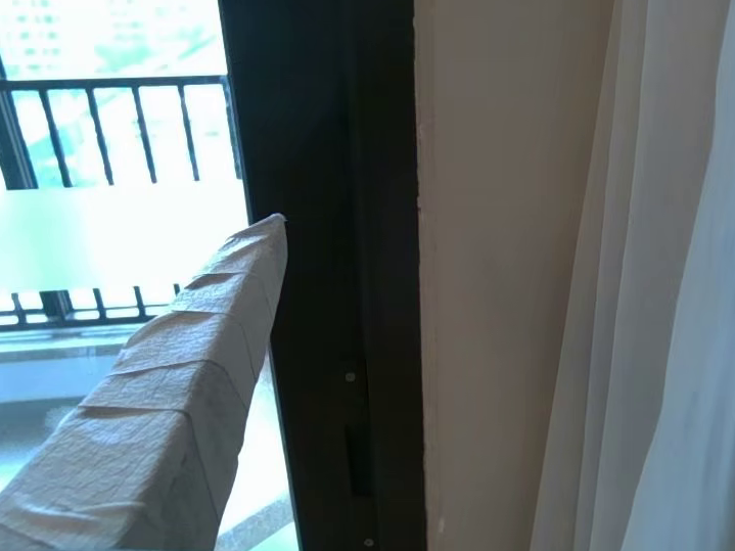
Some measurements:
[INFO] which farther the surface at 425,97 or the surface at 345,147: The surface at 345,147.
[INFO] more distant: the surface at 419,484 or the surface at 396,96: The surface at 419,484.
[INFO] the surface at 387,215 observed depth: 0.414 m.
